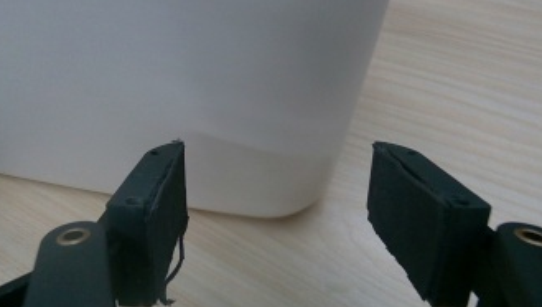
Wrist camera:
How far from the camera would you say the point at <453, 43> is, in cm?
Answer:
25.4 cm
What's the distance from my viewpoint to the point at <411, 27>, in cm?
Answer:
26.6 cm
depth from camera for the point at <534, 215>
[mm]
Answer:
181 mm
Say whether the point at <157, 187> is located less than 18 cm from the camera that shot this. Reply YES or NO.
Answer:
YES
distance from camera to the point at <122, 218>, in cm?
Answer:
6.6 cm
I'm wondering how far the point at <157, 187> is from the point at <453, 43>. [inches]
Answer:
9.8 in
